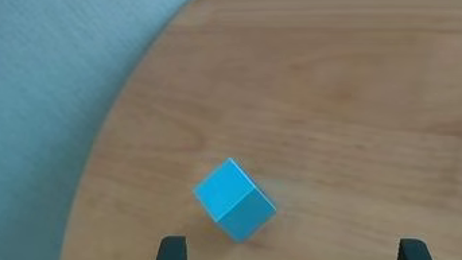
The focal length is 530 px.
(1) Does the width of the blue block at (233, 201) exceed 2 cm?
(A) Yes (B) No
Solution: (A) Yes
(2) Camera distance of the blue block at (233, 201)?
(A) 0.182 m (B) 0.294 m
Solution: (B) 0.294 m
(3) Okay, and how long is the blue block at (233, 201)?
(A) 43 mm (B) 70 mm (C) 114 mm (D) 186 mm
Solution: (A) 43 mm
